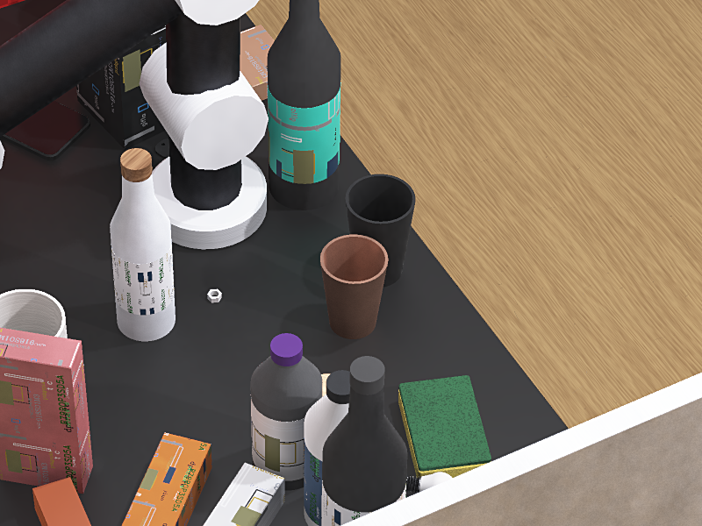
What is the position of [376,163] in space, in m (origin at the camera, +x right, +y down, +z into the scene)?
(0.040, -0.159, 4.156)

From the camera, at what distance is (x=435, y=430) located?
2541mm

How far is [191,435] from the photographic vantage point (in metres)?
2.566

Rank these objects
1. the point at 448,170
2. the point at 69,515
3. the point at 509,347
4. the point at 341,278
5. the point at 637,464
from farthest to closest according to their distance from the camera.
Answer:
the point at 448,170 → the point at 509,347 → the point at 341,278 → the point at 69,515 → the point at 637,464

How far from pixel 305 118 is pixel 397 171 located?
146.5cm

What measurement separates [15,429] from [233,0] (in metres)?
0.463

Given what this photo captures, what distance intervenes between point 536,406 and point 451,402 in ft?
0.305

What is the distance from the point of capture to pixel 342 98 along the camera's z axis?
4.260 metres

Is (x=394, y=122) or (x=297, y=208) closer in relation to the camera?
(x=297, y=208)

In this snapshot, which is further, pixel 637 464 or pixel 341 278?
pixel 341 278

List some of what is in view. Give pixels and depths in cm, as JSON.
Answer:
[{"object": "bottle", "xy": [362, 452], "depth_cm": 227.4}]

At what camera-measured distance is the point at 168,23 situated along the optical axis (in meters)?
2.573

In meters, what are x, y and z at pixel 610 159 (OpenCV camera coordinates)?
(0.416, -0.166, 4.170)

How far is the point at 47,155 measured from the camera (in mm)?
2824

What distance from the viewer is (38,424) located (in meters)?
2.449

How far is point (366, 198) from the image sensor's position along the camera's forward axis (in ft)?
8.807

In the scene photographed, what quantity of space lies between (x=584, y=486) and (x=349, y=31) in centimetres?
251.0

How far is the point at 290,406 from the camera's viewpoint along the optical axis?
243.1 centimetres
